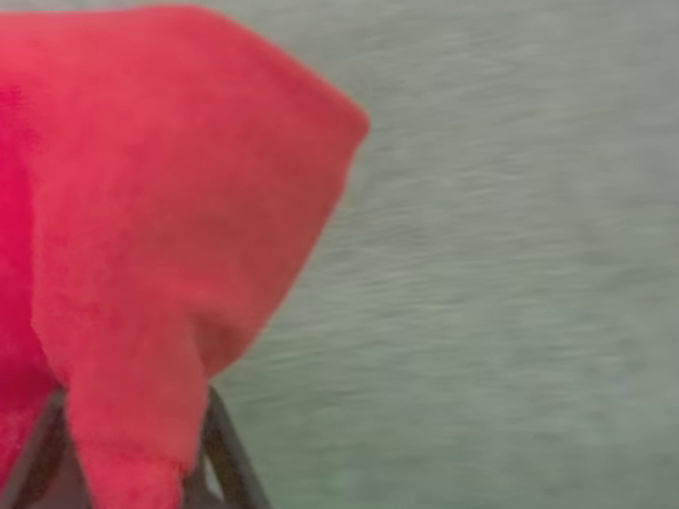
> How much distance separates the camera from the point at column 394, row 451? I need it in centimetres.
15.2 cm.
> How far does the point at column 658, row 176 sit from the point at column 508, row 269? I need it in centimetres.
3.7 cm.
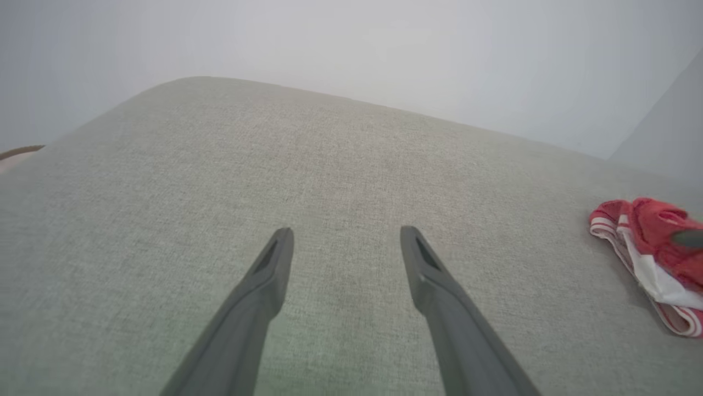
> How much distance separates the camera from the point at column 293, row 205? I need it in centimetres.
22.0 cm.
> How far does the point at column 545, row 352 sit from the point at column 526, row 31? I need it in centimetres.
58.5 cm.
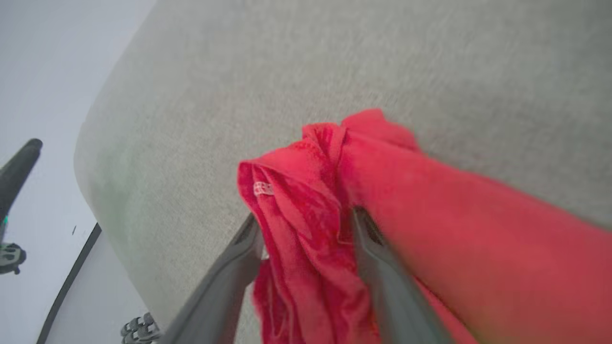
> How much distance separates the camera from the point at column 243, row 253? I need it in centimetres.
8.2 cm.
> How far does the point at column 457, row 100 sit from the point at column 234, row 218? I need it in centimetres.
16.3 cm.
